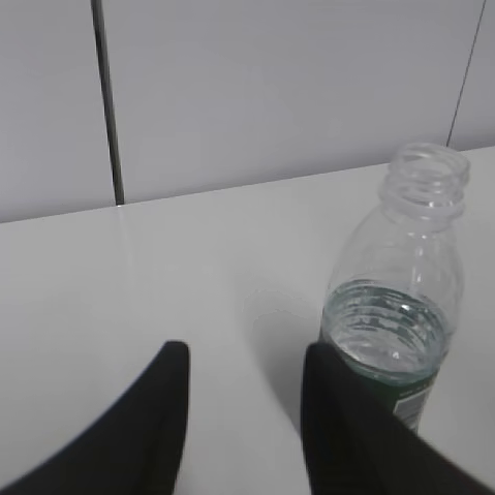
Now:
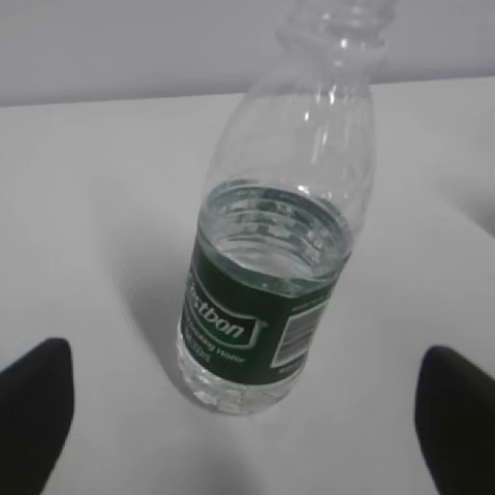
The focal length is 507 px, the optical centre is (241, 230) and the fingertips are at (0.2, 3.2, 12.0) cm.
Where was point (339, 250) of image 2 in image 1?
[440, 345]
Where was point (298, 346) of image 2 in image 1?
[407, 422]
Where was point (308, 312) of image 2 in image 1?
[414, 396]
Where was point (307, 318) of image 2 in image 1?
[413, 401]
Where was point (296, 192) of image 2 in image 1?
[401, 291]
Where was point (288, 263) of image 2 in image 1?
[397, 351]
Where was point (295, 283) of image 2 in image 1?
[400, 376]
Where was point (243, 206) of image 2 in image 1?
[357, 302]
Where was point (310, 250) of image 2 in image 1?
[416, 340]
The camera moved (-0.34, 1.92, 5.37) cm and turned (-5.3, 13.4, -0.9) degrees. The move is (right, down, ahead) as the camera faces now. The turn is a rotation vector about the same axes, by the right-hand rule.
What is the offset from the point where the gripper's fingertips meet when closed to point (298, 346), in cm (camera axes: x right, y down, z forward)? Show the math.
Same point in image 1: (407, 422)
Lens distortion: small, but the shift is too small to rely on once the turn is undone
Depth ≈ 19.5 cm
Right of the camera = (x - centre x) * depth / focal length = (298 - 241) * 19.5 / 507 = 2.2 cm
Down from the camera = (y - centre y) * depth / focal length = (346 - 230) * 19.5 / 507 = 4.5 cm
From the fingertips = (right, down, depth) - fingertips = (2.2, 4.5, 19.5) - (0.2, 3.2, 12.0) = (2.0, 1.3, 7.5) cm
Between the fingers? no
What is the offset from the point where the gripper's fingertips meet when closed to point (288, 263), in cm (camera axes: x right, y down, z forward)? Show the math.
Same point in image 1: (397, 351)
Lens distortion: small
With the camera's turn undone = (397, 351) rotated by (5.3, -13.4, 0.9) degrees = (271, 300)
Parallax in y = 300 - 263 = 37 px
Pixels from centre = 300 - 230 = 70 px
Depth = (focal length * move down - pixels from centre * move ahead) / parallax = (507 * 1.92 - 70 * 5.37) / 37 = (973.44 - 375.9) / 37 = 597.54 / 37 = 16.1 cm
Right of the camera = (x - centre x) * depth / focal length = (288 - 241) * 16.1 / 507 = 1.5 cm
Down from the camera = (y - centre y) * depth / focal length = (263 - 230) * 16.1 / 507 = 1.0 cm
From the fingertips = (right, down, depth) - fingertips = (1.5, 1.0, 16.1) - (0.2, 3.2, 12.0) = (1.3, -2.2, 4.1) cm
Between the fingers? no
